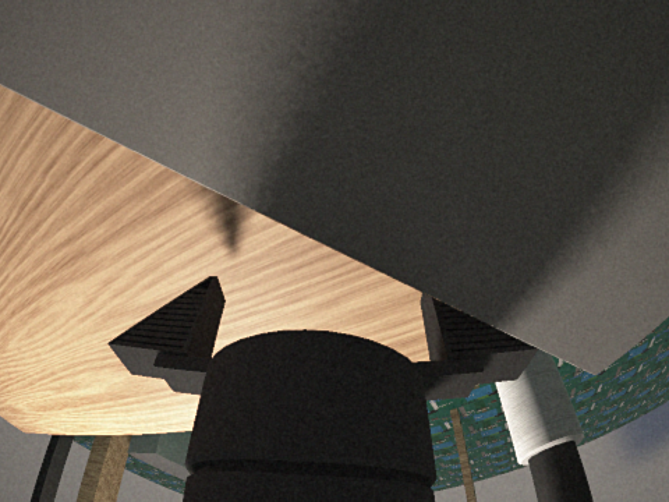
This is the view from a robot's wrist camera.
| range offset the spot at x=80, y=332 behind the box @ x=435, y=135 | 14.0 centimetres |
| the spot at x=116, y=10 vs the spot at x=481, y=416 nearer camera | the spot at x=116, y=10 |
| the spot at x=287, y=299 depth (from camera) | 17.1 centimetres |
| the spot at x=180, y=240–the box @ x=435, y=135 distance | 12.7 centimetres |
